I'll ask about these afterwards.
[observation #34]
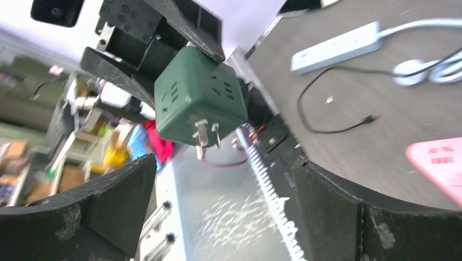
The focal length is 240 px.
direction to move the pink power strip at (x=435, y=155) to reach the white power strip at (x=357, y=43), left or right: left
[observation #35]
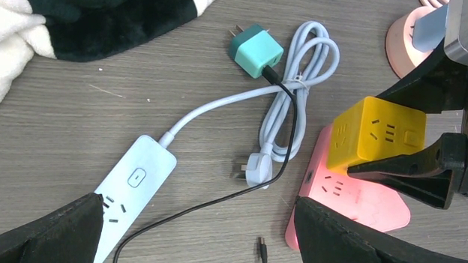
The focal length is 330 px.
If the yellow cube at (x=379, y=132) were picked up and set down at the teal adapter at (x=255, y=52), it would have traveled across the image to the left.
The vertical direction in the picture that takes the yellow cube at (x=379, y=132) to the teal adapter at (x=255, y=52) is up.
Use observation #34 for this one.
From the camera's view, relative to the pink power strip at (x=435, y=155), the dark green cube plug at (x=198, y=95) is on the left.
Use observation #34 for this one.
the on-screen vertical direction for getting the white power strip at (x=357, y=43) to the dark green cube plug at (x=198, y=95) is down
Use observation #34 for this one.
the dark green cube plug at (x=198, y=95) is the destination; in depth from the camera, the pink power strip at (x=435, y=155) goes closer
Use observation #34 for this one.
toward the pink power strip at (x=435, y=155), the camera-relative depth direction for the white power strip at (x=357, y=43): closer
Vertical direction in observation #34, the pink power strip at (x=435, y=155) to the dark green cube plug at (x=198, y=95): up.
